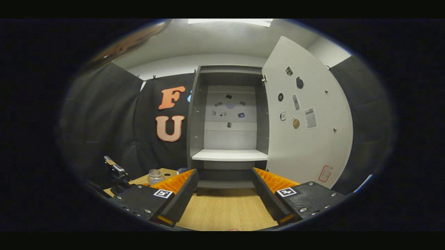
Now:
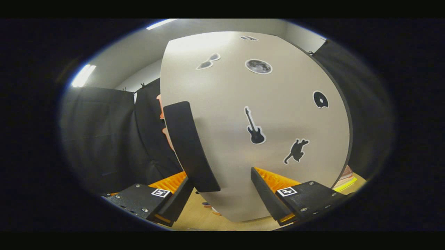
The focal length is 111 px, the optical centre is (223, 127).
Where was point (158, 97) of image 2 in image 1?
[163, 91]
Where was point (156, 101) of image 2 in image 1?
[160, 94]
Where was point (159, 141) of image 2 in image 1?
[147, 127]
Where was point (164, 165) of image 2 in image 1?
[145, 150]
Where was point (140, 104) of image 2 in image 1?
[144, 93]
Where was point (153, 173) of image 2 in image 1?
[131, 152]
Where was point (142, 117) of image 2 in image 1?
[142, 102]
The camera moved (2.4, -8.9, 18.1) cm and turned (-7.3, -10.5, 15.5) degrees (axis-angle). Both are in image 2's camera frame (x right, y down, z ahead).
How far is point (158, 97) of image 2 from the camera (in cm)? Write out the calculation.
In image 1: (163, 91)
Lens distortion: too large to triangulate
Depth by eye ≈ 80.5 cm
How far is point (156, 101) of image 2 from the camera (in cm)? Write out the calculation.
In image 1: (160, 94)
Lens distortion: too large to triangulate
Depth by eye ≈ 81.0 cm
